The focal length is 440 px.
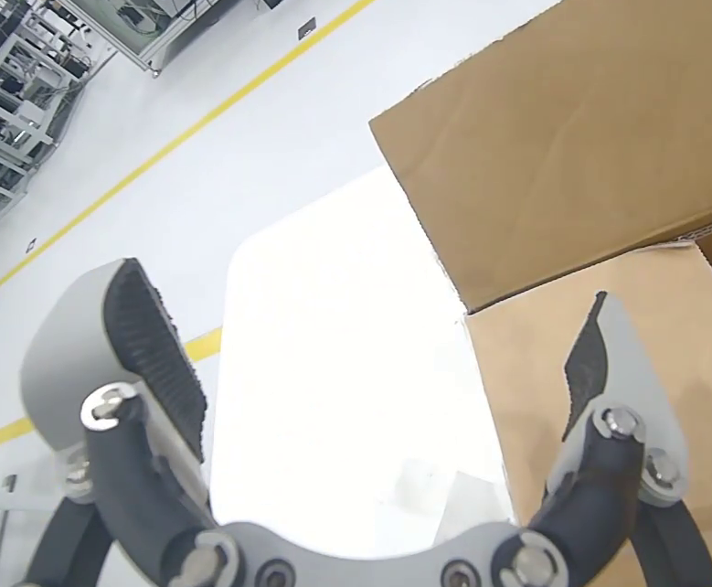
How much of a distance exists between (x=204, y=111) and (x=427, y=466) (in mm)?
2524

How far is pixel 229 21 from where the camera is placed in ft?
8.996

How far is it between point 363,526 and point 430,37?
1679 mm

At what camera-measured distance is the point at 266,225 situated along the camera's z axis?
170.2 cm

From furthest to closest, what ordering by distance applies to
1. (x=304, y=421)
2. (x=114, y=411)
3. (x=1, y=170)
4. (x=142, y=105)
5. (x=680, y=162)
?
1. (x=1, y=170)
2. (x=142, y=105)
3. (x=304, y=421)
4. (x=680, y=162)
5. (x=114, y=411)

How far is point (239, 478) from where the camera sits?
519 mm

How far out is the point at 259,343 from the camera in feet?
1.921

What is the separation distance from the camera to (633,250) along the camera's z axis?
20.6 centimetres

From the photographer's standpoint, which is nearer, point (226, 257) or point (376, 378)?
point (376, 378)

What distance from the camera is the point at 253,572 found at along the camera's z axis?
0.205ft

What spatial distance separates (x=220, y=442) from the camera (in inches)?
22.00

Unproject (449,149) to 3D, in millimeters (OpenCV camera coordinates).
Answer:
(52, -80, 238)

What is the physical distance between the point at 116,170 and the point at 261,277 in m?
2.745

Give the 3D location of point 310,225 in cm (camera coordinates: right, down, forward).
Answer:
(-6.4, -9.6, 61.6)

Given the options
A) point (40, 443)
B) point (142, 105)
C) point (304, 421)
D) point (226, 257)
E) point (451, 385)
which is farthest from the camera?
point (142, 105)

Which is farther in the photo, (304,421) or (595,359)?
(304,421)

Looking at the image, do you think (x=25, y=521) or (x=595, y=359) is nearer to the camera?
(x=595, y=359)

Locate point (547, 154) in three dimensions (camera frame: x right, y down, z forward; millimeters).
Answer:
(100, -72, 219)

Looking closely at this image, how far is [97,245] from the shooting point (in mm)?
2543

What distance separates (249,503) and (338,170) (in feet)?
4.205

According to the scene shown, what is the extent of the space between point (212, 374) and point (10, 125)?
3879 millimetres

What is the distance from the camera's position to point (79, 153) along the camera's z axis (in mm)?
3443

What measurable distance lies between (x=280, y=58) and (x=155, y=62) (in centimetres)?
157.7
